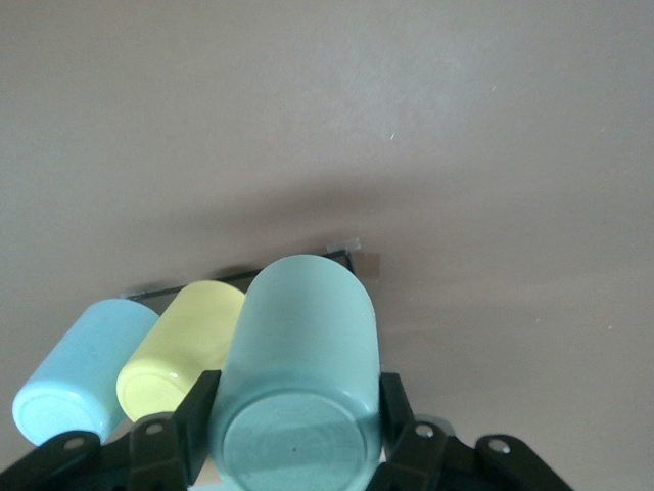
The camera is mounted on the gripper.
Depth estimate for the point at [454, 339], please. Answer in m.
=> Around 0.38 m.
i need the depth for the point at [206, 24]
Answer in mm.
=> Around 318 mm.
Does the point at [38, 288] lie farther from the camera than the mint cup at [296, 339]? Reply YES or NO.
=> YES.
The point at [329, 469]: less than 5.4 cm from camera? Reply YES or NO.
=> NO.
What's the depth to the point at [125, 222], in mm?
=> Around 365 mm.
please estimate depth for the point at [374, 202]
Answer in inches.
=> Around 14 in.
